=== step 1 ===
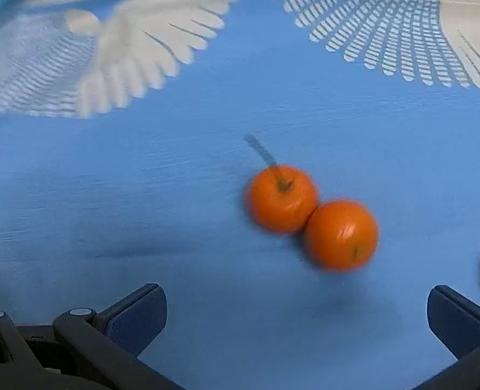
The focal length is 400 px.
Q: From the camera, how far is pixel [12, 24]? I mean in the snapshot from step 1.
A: The distance between the camera and pixel [12, 24] comes out to 13.3 in.
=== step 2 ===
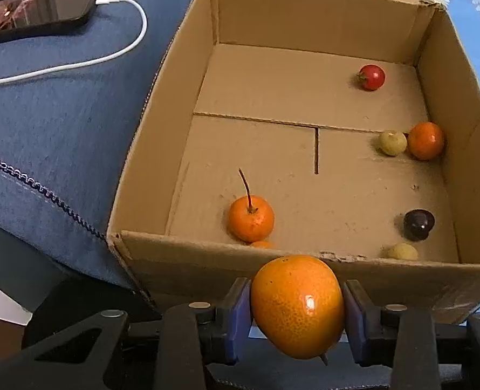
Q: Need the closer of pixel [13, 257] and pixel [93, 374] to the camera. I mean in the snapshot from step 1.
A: Looking at pixel [13, 257] and pixel [93, 374], the camera sits closer to pixel [93, 374].
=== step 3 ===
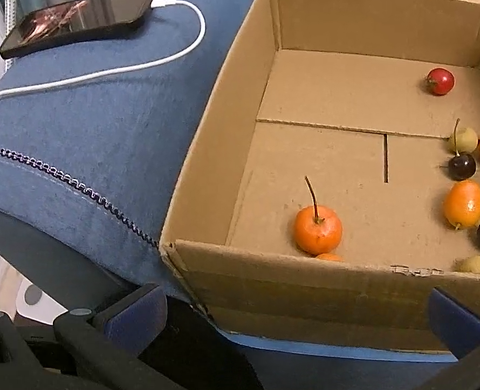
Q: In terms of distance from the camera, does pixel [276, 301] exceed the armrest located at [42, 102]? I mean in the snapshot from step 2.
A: no
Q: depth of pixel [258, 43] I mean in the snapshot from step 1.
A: The photo places pixel [258, 43] at a depth of 11.4 in.
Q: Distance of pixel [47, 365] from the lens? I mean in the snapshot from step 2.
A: Along the camera's viewing axis, pixel [47, 365] is 2.8 in out.
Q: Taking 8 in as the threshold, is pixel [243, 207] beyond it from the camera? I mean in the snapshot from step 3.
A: yes
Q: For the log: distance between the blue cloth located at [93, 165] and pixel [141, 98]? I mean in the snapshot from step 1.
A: A straight line from the blue cloth located at [93, 165] to pixel [141, 98] would be 2.3 in long.
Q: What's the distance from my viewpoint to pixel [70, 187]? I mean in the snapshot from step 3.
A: Looking through the camera, pixel [70, 187] is about 10.0 in away.
